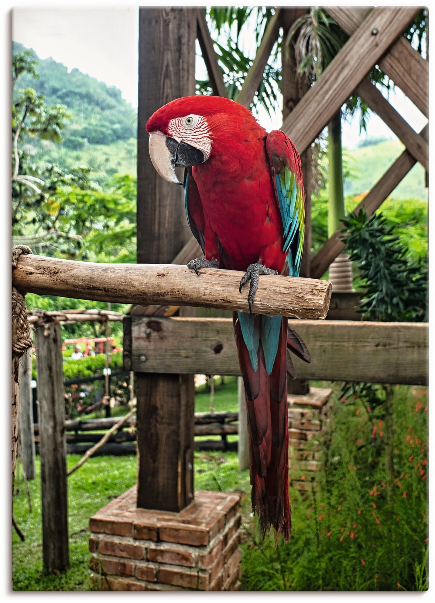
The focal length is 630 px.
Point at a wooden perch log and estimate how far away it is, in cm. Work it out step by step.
Pixel: (171, 286)
Endpoints: (12, 273), (330, 298)
Size in pixels = √((330 − 12)² + (298 − 273)²) = 319 px
Physical size ≈ 55.9 cm
Distance = focal length × physical size ÷ size in pixels = 630 × 55.9 ÷ 319 = 110.4 cm
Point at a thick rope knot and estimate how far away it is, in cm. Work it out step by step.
Pixel: (19, 317)
Endpoints: (17, 381), (19, 245)
Size in pixels = √((19 − 17)² + (381 − 245)²) = 136 px
Physical size ≈ 25.3 cm
Distance = focal length × physical size ÷ size in pixels = 630 × 25.3 ÷ 136 = 117.2 cm
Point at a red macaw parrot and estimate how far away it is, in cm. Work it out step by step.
Pixel: (248, 243)
Endpoints: (215, 99), (287, 539)
Size in pixels = √((287 − 215)² + (539 − 99)²) = 446 px
Physical size ≈ 81.0 cm
Distance = focal length × physical size ÷ size in pixels = 630 × 81.0 ÷ 446 = 114.4 cm
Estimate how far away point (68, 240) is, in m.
1.769
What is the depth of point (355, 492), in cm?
159.2
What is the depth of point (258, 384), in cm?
115.4
